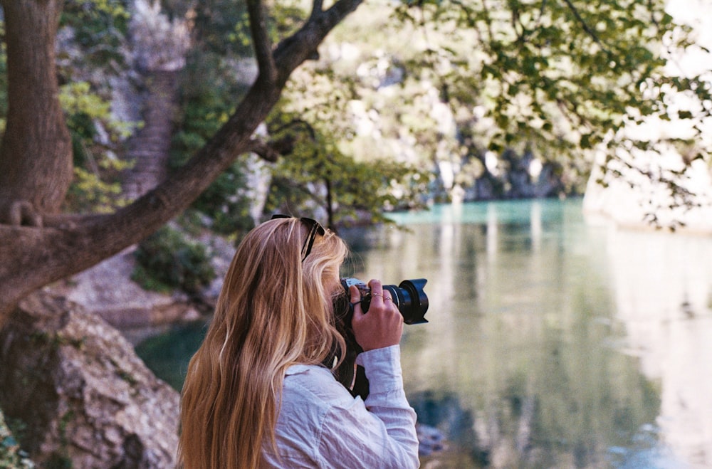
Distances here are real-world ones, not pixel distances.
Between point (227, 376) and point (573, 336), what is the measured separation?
11.8 metres

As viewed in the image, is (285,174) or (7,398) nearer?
(7,398)

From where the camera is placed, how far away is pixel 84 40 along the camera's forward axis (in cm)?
1301

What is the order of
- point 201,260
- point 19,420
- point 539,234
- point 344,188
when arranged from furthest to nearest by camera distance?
1. point 539,234
2. point 201,260
3. point 344,188
4. point 19,420

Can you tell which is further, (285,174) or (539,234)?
(539,234)

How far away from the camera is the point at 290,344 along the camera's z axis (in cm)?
133

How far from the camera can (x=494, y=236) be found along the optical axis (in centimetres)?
2873

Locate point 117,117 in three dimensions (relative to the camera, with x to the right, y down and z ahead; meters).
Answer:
(-5.75, -2.81, 17.59)

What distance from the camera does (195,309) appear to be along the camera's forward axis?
14.5m

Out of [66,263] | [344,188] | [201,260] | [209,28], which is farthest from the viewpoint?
[209,28]

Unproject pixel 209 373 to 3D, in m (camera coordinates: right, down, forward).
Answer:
(-0.28, 0.26, 1.38)

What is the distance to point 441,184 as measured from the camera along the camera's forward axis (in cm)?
692

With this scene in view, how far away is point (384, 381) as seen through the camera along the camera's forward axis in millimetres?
1346

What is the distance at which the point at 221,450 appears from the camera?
1347 millimetres

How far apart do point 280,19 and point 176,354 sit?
6.31m

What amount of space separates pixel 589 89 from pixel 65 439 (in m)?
4.40

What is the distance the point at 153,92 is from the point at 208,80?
183 centimetres

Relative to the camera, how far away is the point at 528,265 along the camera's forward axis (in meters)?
19.9

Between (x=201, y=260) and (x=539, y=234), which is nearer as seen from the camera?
(x=201, y=260)

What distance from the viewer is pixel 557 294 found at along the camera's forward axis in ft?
52.0

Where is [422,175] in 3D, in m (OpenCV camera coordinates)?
(0.57, -0.51, 6.29)

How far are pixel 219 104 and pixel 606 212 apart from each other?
27.1m

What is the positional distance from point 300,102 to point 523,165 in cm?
5467
